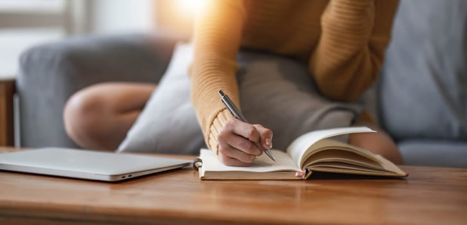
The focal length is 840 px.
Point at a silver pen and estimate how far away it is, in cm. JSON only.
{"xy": [240, 117], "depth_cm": 121.0}
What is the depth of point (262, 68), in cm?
161.8
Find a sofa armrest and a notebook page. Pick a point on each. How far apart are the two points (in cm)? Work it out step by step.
Sofa armrest: pixel (79, 74), depth ≈ 177.7 cm
Notebook page: pixel (256, 164), depth ≈ 119.8 cm
Offset in the image plane ≈ 38.9 cm
Depth offset = 177.7 - 119.8 = 57.9 cm
Straight-line distance = √(offset in the image plane² + depth offset²) = √(38.9² + 57.9²) = 69.8 cm
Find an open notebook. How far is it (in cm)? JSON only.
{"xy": [305, 159], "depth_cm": 117.1}
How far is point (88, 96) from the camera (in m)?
1.642
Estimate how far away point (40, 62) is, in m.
1.754
